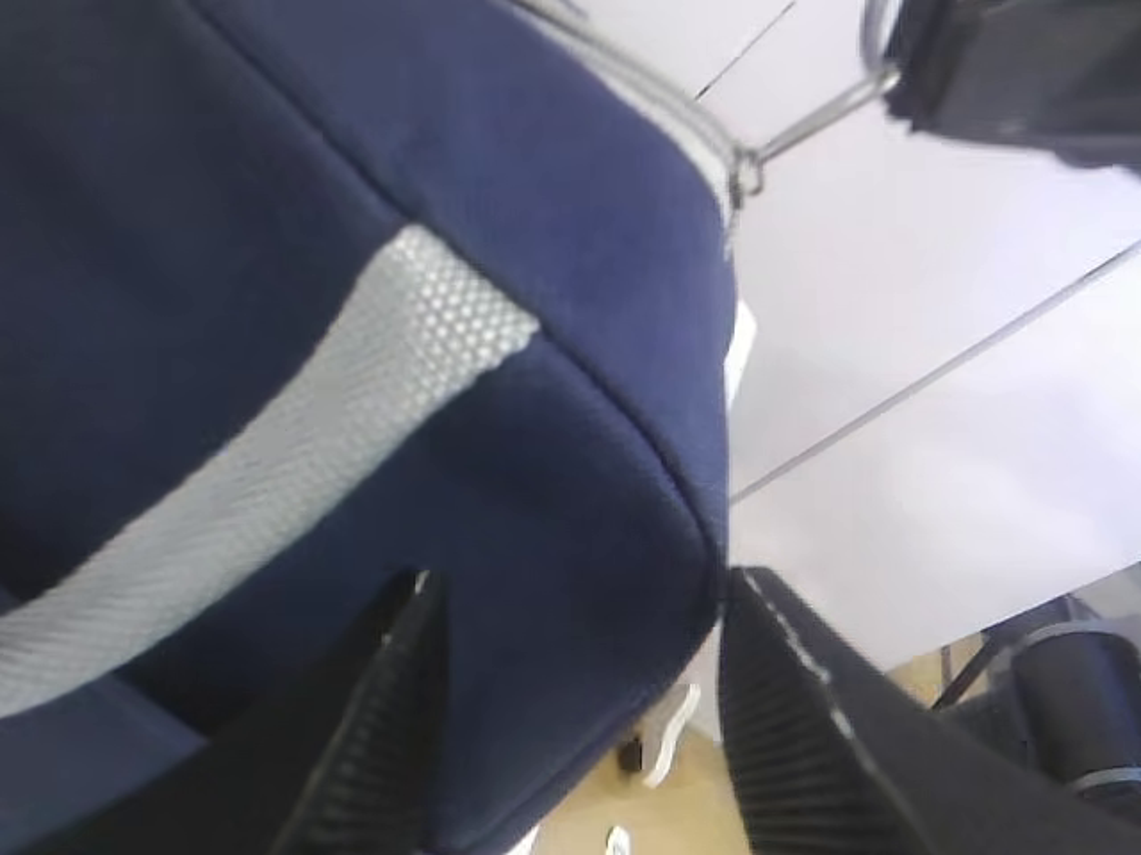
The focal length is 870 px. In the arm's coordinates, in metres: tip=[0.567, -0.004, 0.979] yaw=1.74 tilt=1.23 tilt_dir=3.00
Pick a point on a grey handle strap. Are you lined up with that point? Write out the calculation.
Grey handle strap: at (268, 464)
Spot straight below the gripper: (587, 629)
Offset right in the image: about -0.043 m
Offset up in the image: about 0.016 m
Image right, in the arm's axes = (cos(yaw), sin(yaw)) = (cos(1.74), sin(1.74)) = (-0.168, 0.986)
Image up, in the arm's axes = (-sin(yaw), cos(yaw)) = (-0.986, -0.168)
Move = offset right * image right + offset up * image up = -0.043 * (-0.168, 0.986) + 0.016 * (-0.986, -0.168) = (-0.009, -0.045) m
Goal = tip + move = (0.567, -0.004) + (-0.009, -0.045) = (0.558, -0.049) m
Length of the move = sqrt((-0.009)^2 + (-0.045)^2) = 0.046 m
Lined up (within 0.02 m)? 0.046 >= 0.02, so no
